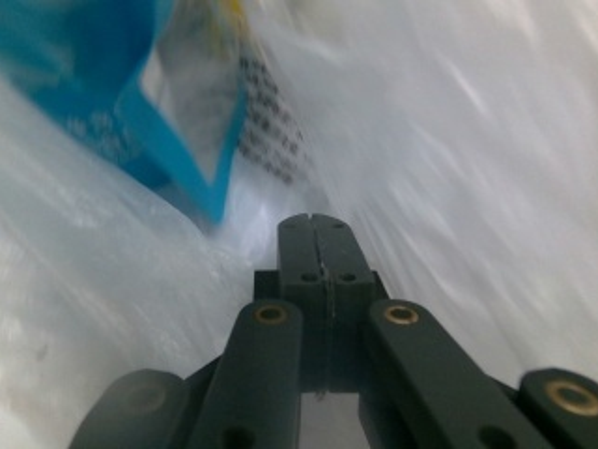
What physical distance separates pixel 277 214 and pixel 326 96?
0.159ft

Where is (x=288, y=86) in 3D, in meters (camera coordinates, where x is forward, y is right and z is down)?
(0.132, -0.004, -0.045)

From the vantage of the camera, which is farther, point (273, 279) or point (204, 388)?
point (273, 279)

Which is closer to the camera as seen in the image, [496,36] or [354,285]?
[354,285]

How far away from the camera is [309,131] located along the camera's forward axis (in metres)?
0.130

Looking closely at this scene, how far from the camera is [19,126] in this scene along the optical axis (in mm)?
94

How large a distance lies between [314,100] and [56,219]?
0.086m

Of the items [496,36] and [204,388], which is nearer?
[204,388]

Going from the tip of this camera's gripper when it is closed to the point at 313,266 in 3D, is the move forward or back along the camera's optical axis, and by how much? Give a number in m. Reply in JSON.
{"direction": "back", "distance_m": 0.029}

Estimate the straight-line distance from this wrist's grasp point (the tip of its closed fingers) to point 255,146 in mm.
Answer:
34

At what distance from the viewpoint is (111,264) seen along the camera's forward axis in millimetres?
97

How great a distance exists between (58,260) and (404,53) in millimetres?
131

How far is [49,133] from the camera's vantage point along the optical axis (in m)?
0.096

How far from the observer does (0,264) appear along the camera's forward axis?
0.091 m

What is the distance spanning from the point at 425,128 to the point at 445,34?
35mm

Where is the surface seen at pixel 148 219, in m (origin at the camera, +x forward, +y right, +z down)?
(0.104, -0.039, -0.001)

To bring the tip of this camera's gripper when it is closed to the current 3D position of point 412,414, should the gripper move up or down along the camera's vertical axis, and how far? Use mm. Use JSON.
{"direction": "down", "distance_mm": 20}

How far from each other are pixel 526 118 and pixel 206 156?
11.2cm

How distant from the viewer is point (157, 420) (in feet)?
0.166

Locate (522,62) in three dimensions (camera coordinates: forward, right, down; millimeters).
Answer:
(149, 80, -58)

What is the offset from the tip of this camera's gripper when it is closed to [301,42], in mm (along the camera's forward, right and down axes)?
(29, -1, -70)

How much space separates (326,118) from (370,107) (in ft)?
0.058

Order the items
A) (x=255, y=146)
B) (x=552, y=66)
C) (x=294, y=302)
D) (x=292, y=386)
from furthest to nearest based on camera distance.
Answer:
(x=552, y=66) > (x=255, y=146) > (x=294, y=302) > (x=292, y=386)

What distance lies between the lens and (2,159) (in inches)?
3.66

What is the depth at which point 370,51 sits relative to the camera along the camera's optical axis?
0.487 feet

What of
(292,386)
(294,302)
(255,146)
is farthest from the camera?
(255,146)

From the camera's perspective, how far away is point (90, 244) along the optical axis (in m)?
0.096
